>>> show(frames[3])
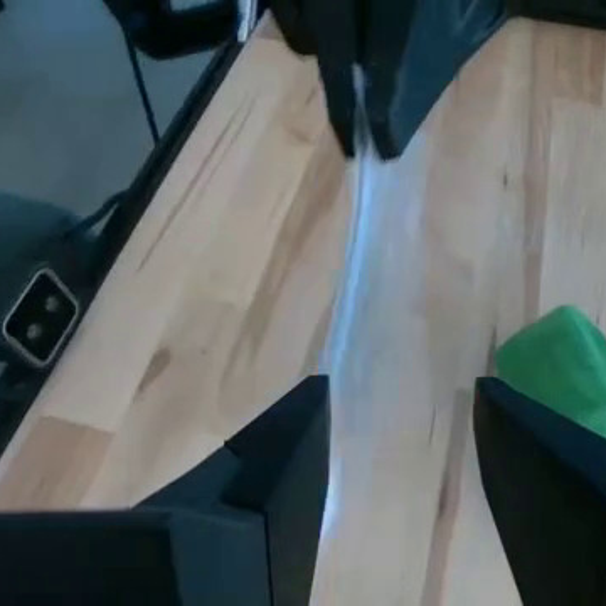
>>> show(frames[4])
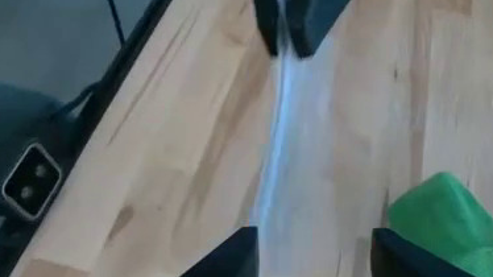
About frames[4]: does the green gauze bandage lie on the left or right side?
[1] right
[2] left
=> 1
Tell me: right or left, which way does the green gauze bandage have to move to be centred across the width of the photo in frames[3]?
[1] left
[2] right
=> 1
